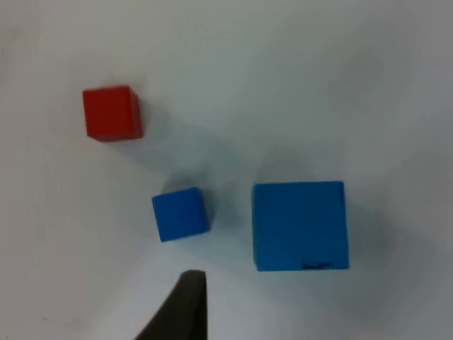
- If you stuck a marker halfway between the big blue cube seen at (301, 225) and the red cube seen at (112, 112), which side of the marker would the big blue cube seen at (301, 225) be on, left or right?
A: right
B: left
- A: right
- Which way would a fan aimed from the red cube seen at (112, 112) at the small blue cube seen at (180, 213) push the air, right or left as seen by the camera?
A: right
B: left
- A: right
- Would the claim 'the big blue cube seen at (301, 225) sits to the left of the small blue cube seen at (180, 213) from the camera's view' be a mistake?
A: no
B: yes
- B: yes
